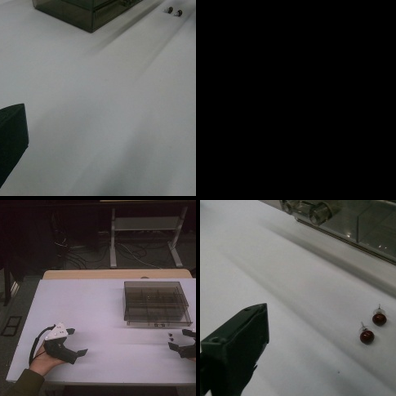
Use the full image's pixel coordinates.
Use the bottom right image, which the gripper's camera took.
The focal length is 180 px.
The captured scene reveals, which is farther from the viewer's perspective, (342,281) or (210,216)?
(210,216)

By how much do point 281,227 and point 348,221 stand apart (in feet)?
0.58

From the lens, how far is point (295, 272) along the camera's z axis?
20.0 centimetres

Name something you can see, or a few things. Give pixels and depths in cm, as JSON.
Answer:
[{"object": "latch", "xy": [311, 212], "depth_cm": 10.2}]

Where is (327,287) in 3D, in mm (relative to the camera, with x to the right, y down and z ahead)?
(30, -11, 178)

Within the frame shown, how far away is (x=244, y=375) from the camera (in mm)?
71

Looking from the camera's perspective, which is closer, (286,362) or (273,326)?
(286,362)

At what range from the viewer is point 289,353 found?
0.15 meters

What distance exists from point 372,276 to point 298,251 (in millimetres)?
95

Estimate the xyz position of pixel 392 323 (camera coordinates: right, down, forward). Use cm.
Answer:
(7.9, 2.2, 13.9)

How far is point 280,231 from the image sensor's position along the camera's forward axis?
0.25 m

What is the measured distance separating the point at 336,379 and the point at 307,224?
0.656ft

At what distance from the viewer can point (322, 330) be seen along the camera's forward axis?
0.500 feet

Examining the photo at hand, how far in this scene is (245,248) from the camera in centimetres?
24.6

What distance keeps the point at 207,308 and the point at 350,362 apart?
152mm

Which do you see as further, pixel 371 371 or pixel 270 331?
pixel 270 331

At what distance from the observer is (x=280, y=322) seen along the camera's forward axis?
16.8 cm

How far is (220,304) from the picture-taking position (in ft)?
0.65
